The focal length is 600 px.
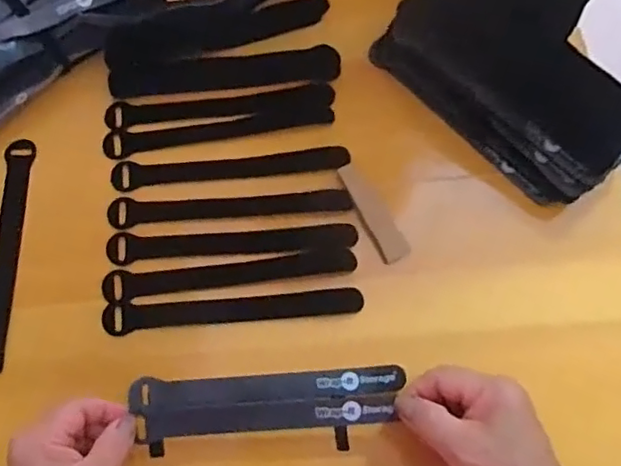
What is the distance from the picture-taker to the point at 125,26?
49.6cm

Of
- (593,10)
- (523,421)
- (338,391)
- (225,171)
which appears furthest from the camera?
(593,10)

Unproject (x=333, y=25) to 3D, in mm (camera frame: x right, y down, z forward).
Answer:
(19, -184, 542)

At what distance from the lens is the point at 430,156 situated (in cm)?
51.7

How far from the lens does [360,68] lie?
0.537 m

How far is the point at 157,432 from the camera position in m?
0.416

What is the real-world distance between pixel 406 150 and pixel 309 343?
0.183 metres

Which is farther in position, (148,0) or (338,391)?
(148,0)

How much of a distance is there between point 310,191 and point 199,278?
11.6cm

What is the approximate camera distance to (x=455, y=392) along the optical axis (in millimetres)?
398

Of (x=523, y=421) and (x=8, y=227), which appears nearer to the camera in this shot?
(x=523, y=421)

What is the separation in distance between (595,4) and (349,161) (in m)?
1.262

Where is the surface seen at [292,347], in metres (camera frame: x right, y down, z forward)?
(-0.015, 0.087, 0.455)

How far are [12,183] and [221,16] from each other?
9.12 inches

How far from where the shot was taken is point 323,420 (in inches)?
16.24

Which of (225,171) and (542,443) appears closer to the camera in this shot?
(542,443)

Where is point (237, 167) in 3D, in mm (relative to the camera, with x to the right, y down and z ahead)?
(-63, -56, 506)

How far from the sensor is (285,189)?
498mm

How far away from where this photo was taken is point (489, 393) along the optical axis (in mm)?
383

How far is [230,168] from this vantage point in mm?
504

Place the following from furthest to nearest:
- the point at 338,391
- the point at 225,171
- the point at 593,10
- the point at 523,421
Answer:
the point at 593,10
the point at 225,171
the point at 338,391
the point at 523,421

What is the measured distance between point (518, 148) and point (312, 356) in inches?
9.08

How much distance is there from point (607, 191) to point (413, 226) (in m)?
0.169
